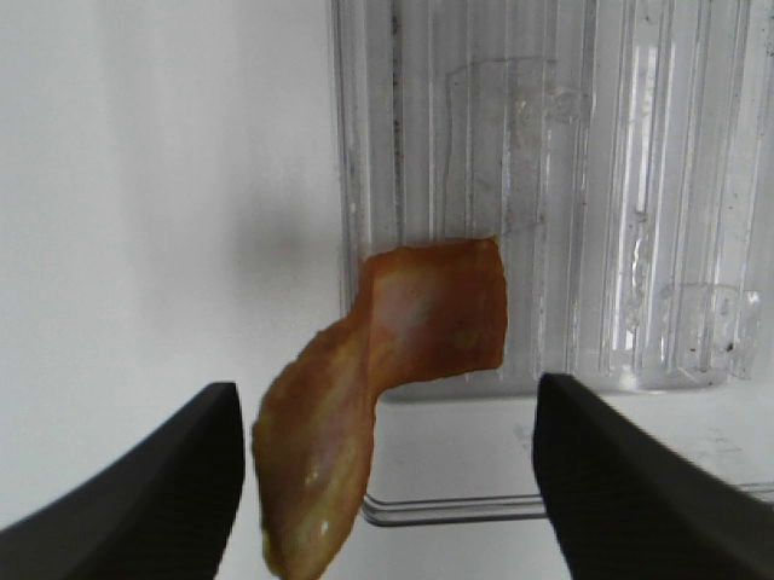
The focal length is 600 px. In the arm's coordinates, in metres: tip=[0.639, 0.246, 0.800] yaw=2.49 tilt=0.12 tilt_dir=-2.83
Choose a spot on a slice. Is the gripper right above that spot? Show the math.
Slice: at (426, 319)
Spot straight below the gripper: (377, 377)
Gap right in the picture ~ 0.018 m
Gap up in the picture ~ -0.002 m
Picture right, in the arm's axes = (cos(yaw), sin(yaw)) = (cos(2.49), sin(2.49)) = (-0.795, 0.606)
Picture up, in the arm's axes = (-sin(yaw), cos(yaw)) = (-0.606, -0.795)
Move = gap right * picture right + gap up * picture up = 0.018 * (-0.795, 0.606) + (-0.002) * (-0.606, -0.795) = (-0.013, 0.012) m
Target = tip + move = (0.639, 0.246) + (-0.013, 0.012) = (0.626, 0.258) m
Length of the move = sqrt((-0.013)**2 + 0.012**2) = 0.018 m
Lined up (within 0.02 m)? 0.018 < 0.02, so yes
